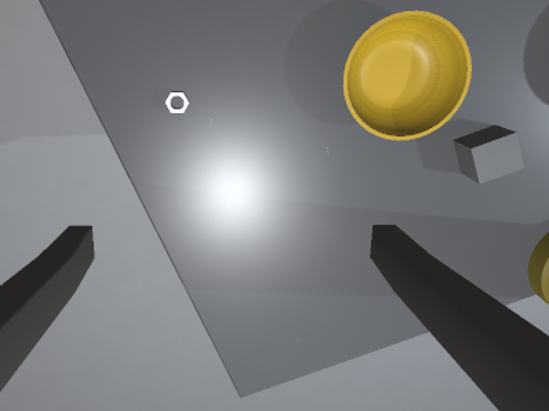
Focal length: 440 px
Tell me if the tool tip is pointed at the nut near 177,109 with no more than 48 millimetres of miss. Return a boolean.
true

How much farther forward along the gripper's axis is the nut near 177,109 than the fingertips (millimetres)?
211

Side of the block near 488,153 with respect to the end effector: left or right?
right

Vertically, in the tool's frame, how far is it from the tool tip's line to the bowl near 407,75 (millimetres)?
up 36

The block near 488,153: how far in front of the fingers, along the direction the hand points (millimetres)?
194

